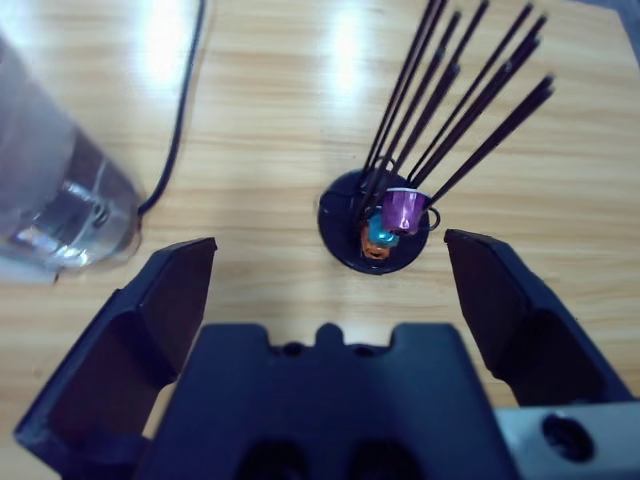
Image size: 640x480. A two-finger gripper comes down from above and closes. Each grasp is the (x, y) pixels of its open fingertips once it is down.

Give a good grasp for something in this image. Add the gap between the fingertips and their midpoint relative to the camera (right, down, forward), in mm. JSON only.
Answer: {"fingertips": [[429, 108], [541, 96]], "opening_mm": 68, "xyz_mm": [86, -81, 158]}

